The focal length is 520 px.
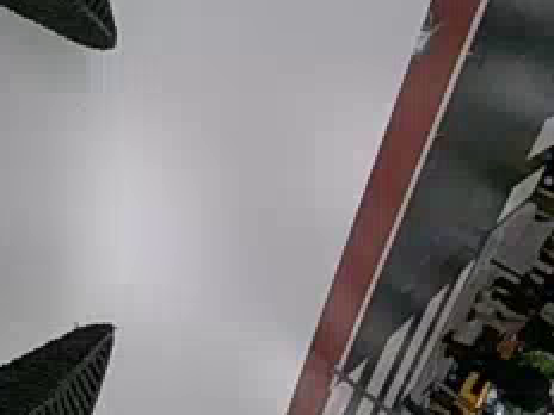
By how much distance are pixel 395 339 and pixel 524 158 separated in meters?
2.518

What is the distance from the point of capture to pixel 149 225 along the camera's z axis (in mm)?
305

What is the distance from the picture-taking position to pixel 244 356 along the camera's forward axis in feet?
1.602

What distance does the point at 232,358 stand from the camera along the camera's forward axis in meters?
0.475

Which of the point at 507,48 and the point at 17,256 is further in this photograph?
the point at 507,48

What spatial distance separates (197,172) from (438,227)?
12.658 feet

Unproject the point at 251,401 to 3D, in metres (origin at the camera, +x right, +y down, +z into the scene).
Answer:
(-0.025, 0.205, 0.558)

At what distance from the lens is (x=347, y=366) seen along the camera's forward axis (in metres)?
3.792

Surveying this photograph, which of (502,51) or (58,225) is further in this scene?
(502,51)

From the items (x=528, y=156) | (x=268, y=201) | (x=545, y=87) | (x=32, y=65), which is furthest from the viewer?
(x=528, y=156)

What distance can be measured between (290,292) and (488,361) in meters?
7.119

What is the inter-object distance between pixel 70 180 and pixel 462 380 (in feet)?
25.512

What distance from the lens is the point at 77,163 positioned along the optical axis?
24.8 centimetres

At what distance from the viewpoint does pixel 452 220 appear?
414.0cm

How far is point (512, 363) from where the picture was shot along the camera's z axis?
6.656m

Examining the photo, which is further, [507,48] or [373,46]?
[507,48]

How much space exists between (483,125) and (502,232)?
313.9 centimetres

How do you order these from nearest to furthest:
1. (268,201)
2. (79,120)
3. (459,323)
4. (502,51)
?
(79,120), (268,201), (502,51), (459,323)

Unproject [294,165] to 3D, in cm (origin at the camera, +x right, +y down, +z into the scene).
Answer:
(1.4, -3.2, 39.4)

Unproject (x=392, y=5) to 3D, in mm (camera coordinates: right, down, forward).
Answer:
(90, -157, 389)

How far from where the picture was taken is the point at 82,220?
0.267 metres

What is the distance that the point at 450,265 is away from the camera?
4.868 meters

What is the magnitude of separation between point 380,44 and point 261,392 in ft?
1.241
